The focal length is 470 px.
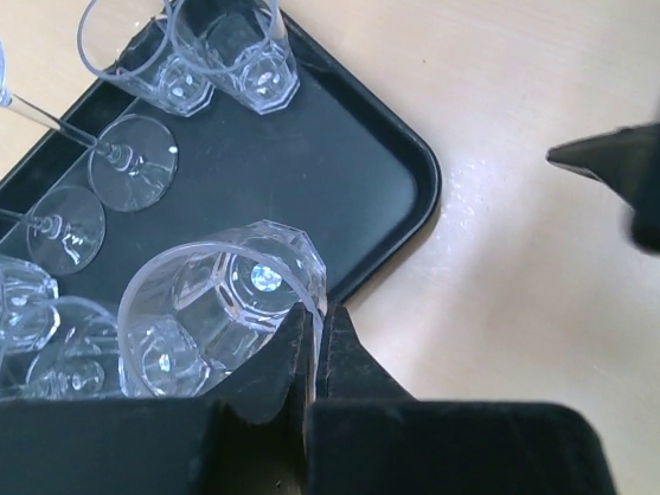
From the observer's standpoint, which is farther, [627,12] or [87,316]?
[87,316]

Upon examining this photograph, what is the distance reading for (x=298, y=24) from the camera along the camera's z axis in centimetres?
30.4

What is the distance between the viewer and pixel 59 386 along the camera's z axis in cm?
32.2

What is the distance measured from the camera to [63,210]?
35.3cm

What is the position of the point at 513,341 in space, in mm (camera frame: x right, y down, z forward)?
(107, 55, 266)

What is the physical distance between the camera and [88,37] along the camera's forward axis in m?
0.282

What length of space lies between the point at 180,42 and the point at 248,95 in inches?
2.00

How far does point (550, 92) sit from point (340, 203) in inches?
5.73

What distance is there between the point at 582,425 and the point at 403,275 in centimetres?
25.7

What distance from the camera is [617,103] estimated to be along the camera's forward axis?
27.2 cm

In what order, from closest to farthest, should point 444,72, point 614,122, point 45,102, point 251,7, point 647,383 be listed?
point 647,383, point 614,122, point 444,72, point 251,7, point 45,102

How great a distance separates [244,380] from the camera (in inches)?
3.33

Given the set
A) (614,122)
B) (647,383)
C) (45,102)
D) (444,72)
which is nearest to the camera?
(647,383)

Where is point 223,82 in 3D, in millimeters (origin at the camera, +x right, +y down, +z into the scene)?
(-67, -104, 297)

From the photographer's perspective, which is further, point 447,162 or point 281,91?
point 281,91

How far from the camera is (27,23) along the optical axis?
0.391 m

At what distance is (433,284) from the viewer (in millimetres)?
282

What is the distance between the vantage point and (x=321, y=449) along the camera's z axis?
3.1cm

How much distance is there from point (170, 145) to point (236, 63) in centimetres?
7.5

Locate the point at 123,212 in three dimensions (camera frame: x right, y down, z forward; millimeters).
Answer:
(-150, -25, 341)

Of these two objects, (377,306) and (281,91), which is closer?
(377,306)

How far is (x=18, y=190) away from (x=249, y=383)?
0.350 m

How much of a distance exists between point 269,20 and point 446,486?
1.036 feet
